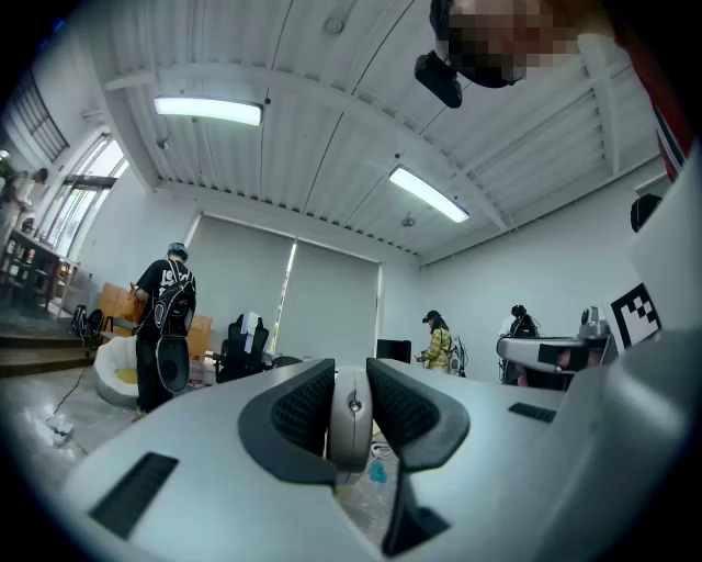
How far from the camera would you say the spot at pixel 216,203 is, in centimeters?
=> 227.2 cm, roughly.
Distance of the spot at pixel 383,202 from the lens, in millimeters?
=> Maybe 2507 mm.
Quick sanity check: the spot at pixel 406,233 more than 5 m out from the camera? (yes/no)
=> No
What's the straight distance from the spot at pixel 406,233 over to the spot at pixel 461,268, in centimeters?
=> Estimated: 149.4 cm.
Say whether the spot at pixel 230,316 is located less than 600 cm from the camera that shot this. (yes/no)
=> Yes
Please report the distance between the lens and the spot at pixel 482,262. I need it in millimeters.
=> It's 2888 mm away.
